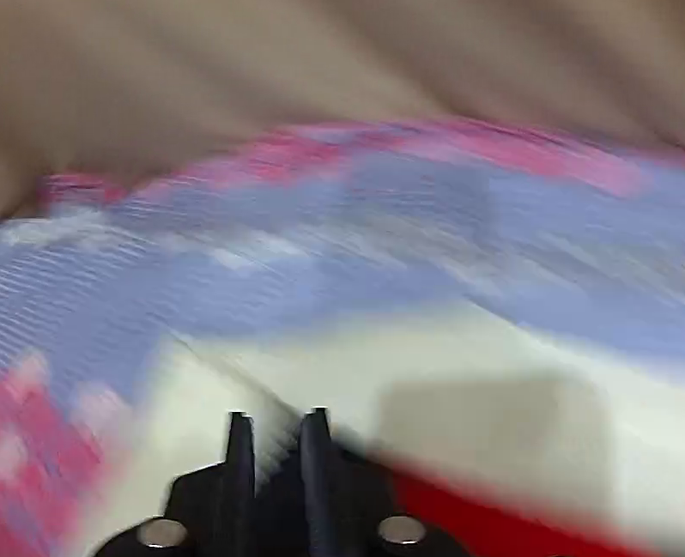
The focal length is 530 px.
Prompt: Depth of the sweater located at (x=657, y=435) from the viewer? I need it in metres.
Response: 0.177m

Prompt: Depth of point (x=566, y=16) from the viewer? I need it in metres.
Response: 0.237m

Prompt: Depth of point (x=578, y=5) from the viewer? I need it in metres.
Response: 0.227m

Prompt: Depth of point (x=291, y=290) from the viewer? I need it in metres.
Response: 0.283m

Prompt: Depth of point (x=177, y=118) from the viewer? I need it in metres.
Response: 0.403m

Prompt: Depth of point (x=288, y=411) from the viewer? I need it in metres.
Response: 0.225m

